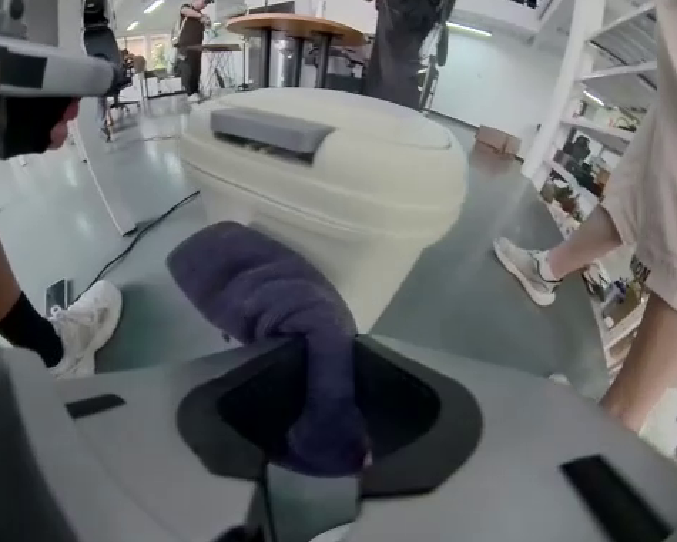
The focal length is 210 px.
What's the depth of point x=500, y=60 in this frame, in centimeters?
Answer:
259.8
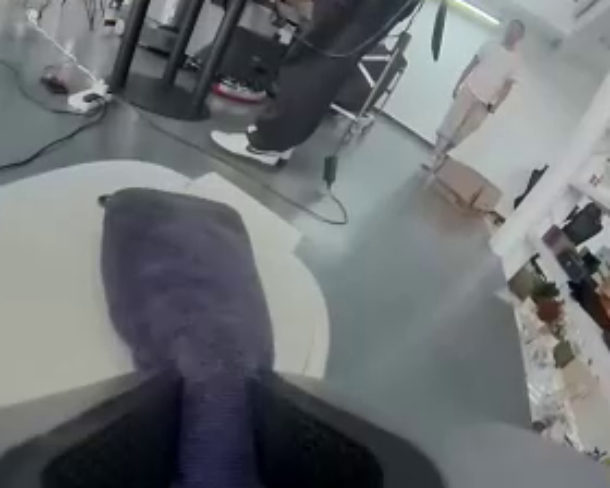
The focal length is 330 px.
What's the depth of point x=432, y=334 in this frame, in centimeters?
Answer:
113.9
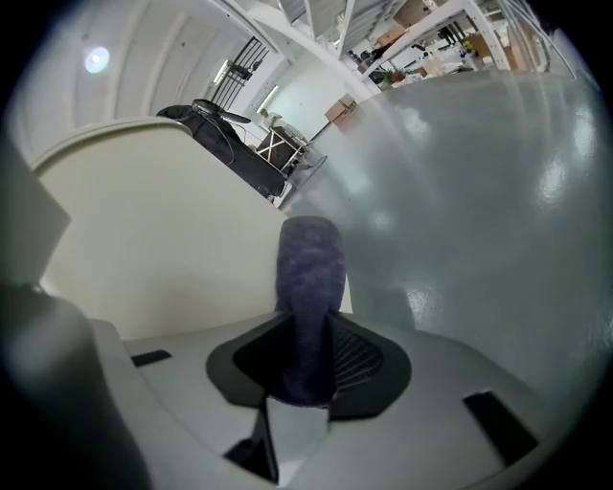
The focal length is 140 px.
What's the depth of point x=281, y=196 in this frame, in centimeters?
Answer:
131.8
